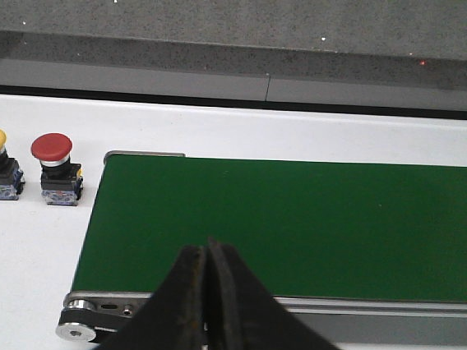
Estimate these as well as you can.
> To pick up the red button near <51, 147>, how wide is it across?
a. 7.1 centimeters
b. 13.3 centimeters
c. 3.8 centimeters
c.
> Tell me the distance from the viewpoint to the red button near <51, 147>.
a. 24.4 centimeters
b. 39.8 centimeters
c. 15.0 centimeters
b.
